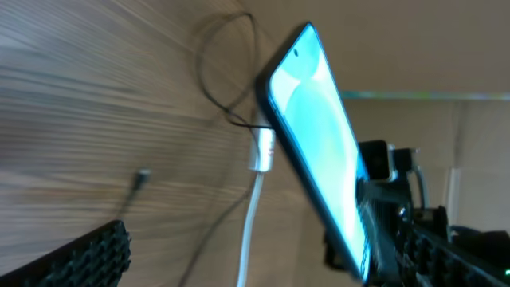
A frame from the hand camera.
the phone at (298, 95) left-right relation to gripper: Right.
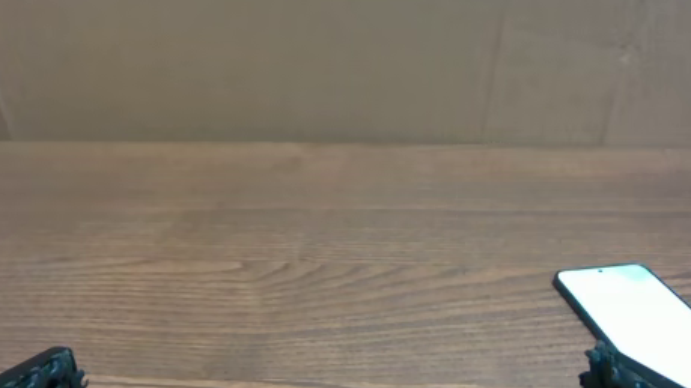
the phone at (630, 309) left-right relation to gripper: Right.
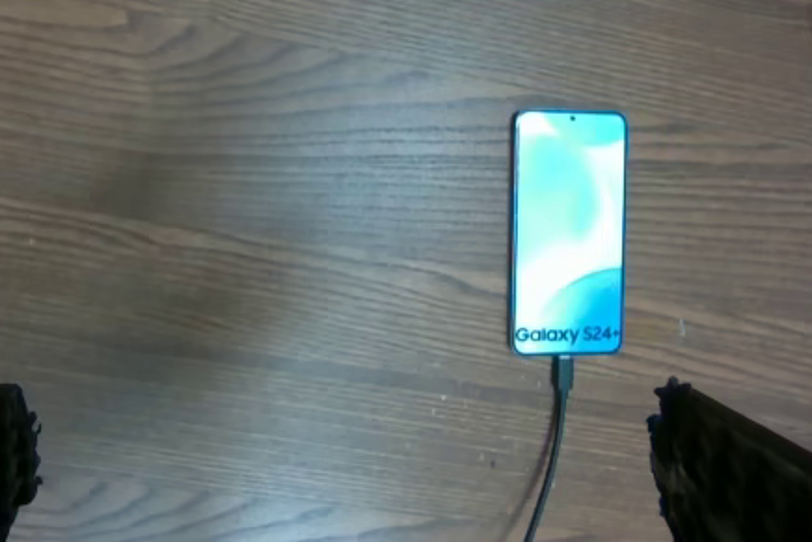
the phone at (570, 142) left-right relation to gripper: Right.
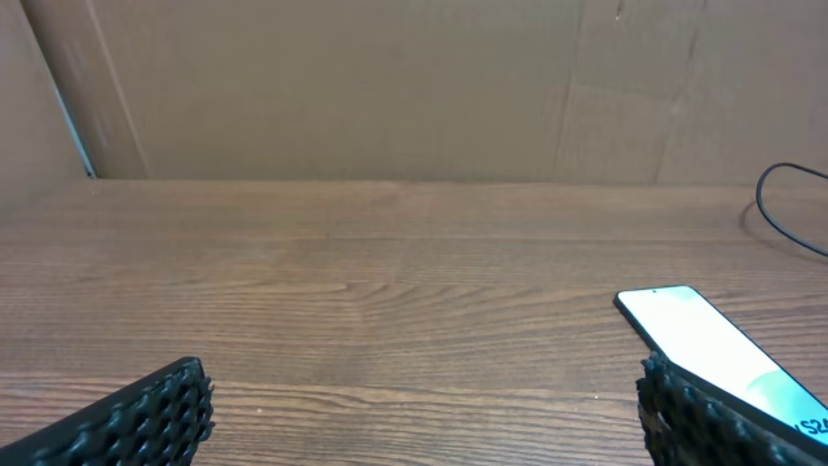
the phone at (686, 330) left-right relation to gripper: Right.
